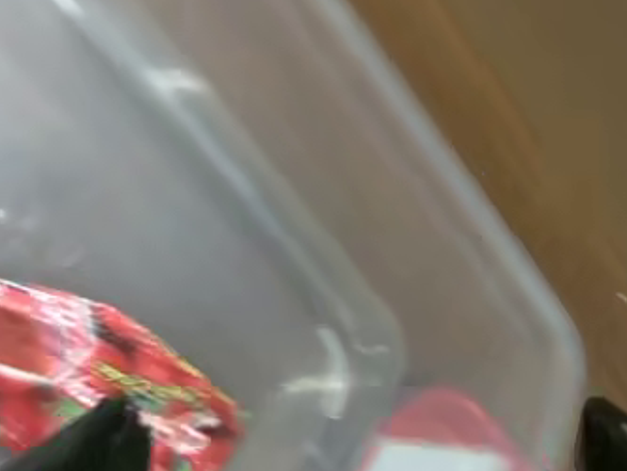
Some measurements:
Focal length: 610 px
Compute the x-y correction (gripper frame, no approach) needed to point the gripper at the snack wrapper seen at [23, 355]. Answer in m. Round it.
Left by 0.11 m, down by 0.06 m

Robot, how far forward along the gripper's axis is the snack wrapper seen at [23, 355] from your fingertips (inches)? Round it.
3 in

